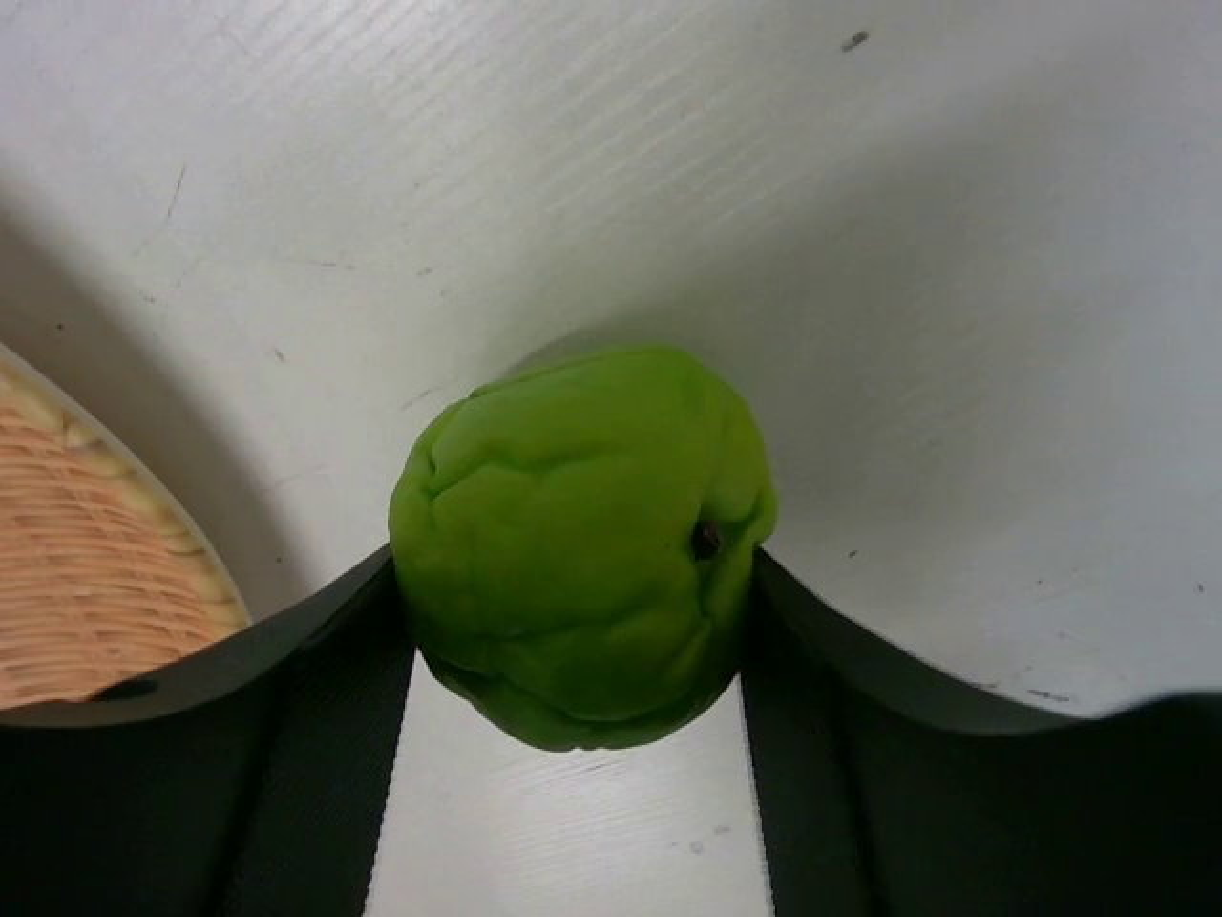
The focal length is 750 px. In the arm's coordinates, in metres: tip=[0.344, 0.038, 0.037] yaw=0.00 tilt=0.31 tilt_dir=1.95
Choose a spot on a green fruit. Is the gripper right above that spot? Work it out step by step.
Green fruit: at (575, 505)
Where the gripper would land: (579, 553)
Error right in the picture: about 0.004 m
Error up in the picture: about 0.033 m
Picture right, in the arm's axes = (cos(yaw), sin(yaw)) = (cos(0.00), sin(0.00)) = (1.000, 0.000)
Picture up, in the arm's axes = (-sin(yaw), cos(yaw)) = (0.000, 1.000)
Move = error right * picture right + error up * picture up = 0.004 * (1.000, 0.000) + 0.033 * (0.000, 1.000) = (0.004, 0.033) m
Goal = tip + move = (0.344, 0.038) + (0.004, 0.033) = (0.348, 0.071) m
Distance to move = sqrt(0.004^2 + 0.033^2) = 0.033 m
Lined up (within 0.02 m)? 0.033 >= 0.02, so no
